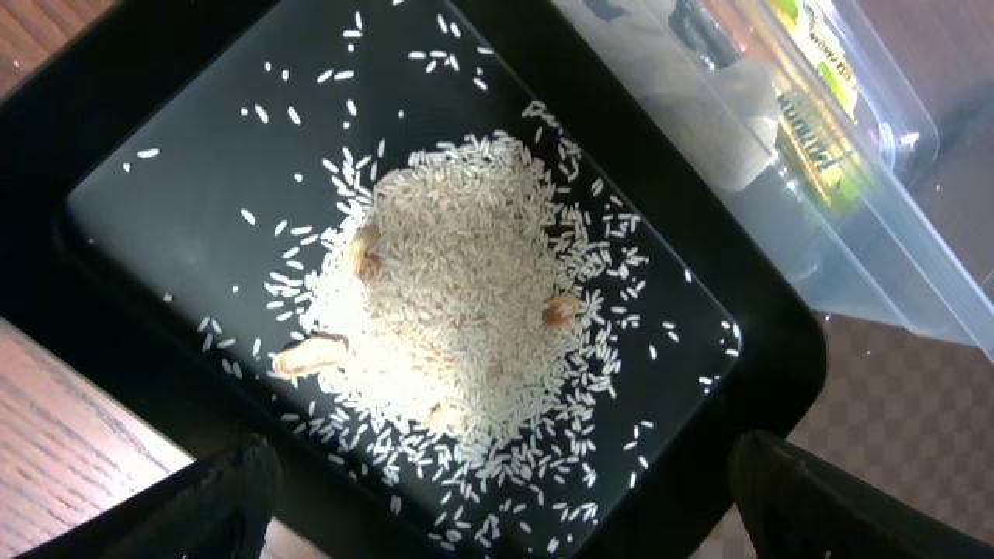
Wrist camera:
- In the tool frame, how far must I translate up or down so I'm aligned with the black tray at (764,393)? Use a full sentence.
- The gripper's vertical error to the black tray at (764,393), expressed in its own frame, is 7.5 centimetres down.
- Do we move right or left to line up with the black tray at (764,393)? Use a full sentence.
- Relative to the gripper, the black tray at (764,393) is on the right.
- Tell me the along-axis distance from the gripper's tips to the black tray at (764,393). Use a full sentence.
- For the fingertips to be even with the black tray at (764,393), the arm must advance 11.2 centimetres.
